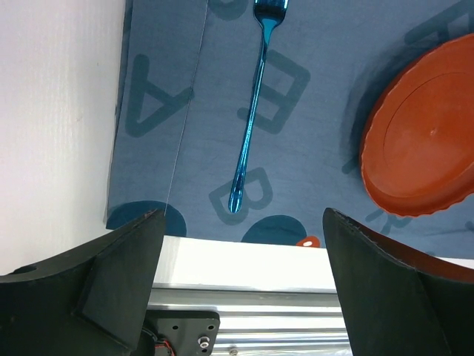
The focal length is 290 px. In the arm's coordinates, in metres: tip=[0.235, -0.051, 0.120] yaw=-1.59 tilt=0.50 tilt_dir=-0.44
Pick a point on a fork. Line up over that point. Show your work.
Fork: pixel (269, 11)
Spot straight below the gripper: (216, 151)
Error right in the picture ≈ 0.042 m
Error up in the picture ≈ 0.104 m
Picture right, in the arm's axes = (cos(yaw), sin(yaw)) = (cos(-1.59), sin(-1.59)) = (-0.019, -1.000)
Picture up, in the arm's axes = (-sin(yaw), cos(yaw)) = (1.000, -0.019)
Move = error right · picture right + error up · picture up = 0.042 · (-0.019, -1.000) + 0.104 · (1.000, -0.019) = (0.103, -0.044) m
New position = tip + move = (0.235, -0.051) + (0.103, -0.044) = (0.338, -0.095) m
Distance to move = √(0.103² + (-0.044)²) = 0.112 m
Lined up before moving (within 0.02 m)? 0.112 ≥ 0.02, so no
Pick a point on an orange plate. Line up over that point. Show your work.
Orange plate: pixel (417, 159)
Spot straight below the gripper: (216, 151)
Error right in the picture ≈ 0.199 m
Error up in the picture ≈ -0.023 m
Picture right, in the arm's axes = (cos(yaw), sin(yaw)) = (cos(-1.59), sin(-1.59)) = (-0.019, -1.000)
Picture up, in the arm's axes = (-sin(yaw), cos(yaw)) = (1.000, -0.019)
Move = error right · picture right + error up · picture up = 0.199 · (-0.019, -1.000) + (-0.023) · (1.000, -0.019) = (-0.027, -0.199) m
New position = tip + move = (0.235, -0.051) + (-0.027, -0.199) = (0.208, -0.250) m
Distance to move = √((-0.027)² + (-0.199)²) = 0.201 m
Lined up before moving (within 0.02 m)? 0.201 ≥ 0.02, so no
